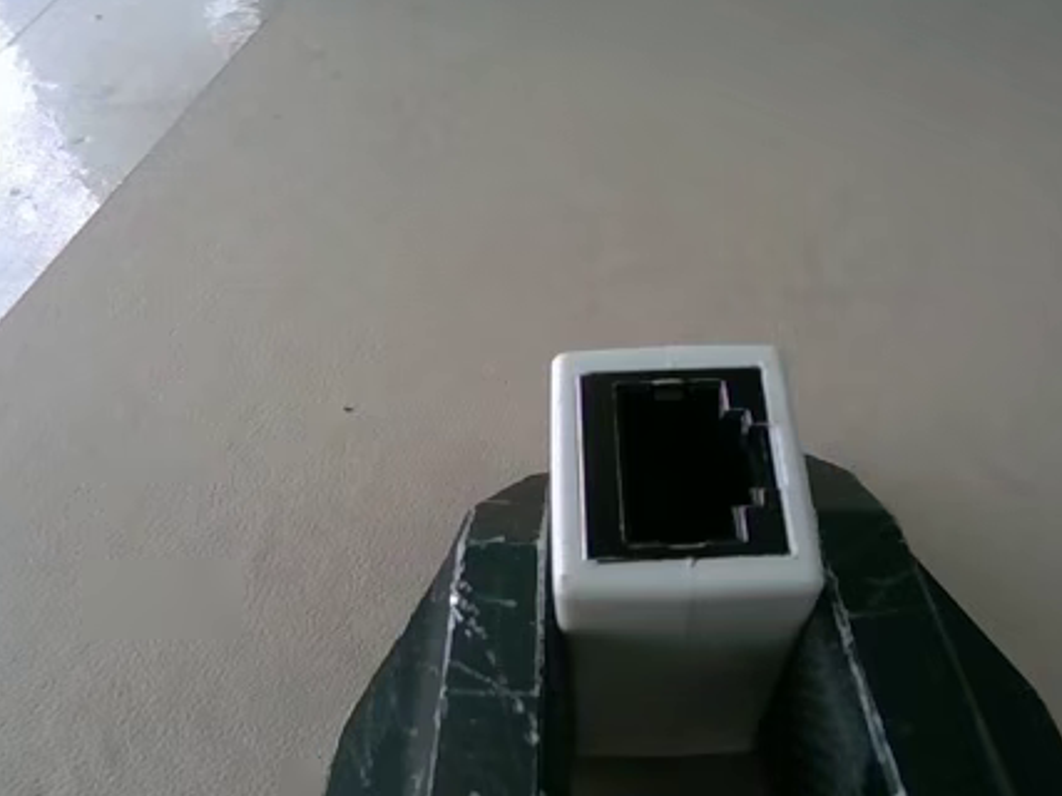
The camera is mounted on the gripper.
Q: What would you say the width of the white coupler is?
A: 19 mm
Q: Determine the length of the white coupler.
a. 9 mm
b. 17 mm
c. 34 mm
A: c
